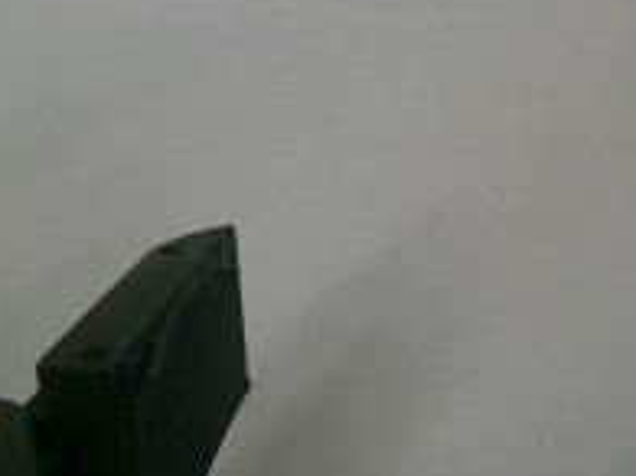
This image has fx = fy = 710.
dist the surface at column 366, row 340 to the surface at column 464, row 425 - 29 millimetres
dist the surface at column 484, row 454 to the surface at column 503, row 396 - 15 millimetres
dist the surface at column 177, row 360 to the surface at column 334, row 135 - 117 millimetres
